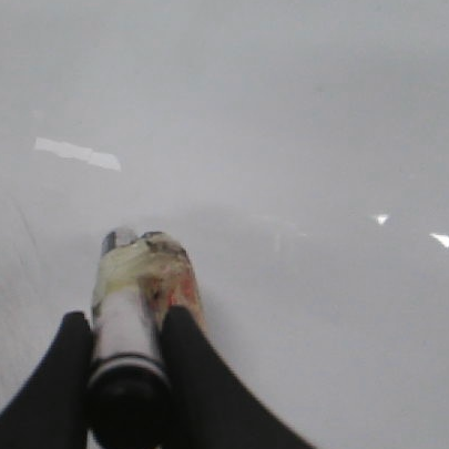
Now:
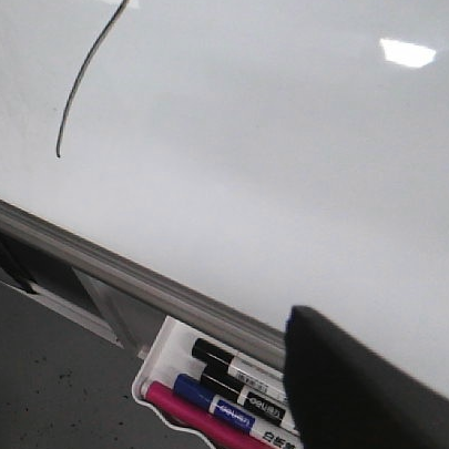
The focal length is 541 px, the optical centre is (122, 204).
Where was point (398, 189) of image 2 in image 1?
out of view
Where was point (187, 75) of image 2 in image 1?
[298, 378]
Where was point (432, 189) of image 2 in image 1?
out of view
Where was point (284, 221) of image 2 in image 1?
out of view
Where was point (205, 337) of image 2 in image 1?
out of view
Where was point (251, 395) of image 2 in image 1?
out of view
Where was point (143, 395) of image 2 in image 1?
out of view
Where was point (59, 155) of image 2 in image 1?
out of view
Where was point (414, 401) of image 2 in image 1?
on the gripper
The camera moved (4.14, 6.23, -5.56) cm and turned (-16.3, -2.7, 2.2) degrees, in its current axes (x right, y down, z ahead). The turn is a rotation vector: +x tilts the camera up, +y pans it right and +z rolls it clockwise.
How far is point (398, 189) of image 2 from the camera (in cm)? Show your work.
Match in image 1: out of view, so can't triangulate
Depth ≈ 21.9 cm
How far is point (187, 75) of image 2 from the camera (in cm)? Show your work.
Match in image 1: (298, 378)
Lens distortion: small
Corrected for the turn = (298, 378) rotated by (16.3, 2.7, -2.2) degrees = (321, 213)
Disparity in y = 213 - 75 = 138 px
Pixels from centre = 213 - 204 = 9 px
Depth = (focal length · move down - pixels from centre · move ahead) / disparity = (541 · 6.23 - 9 · (-5.56)) / 138 = (3370.43 - (-50.04)) / 138 = 3420.47 / 138 = 24.8 cm
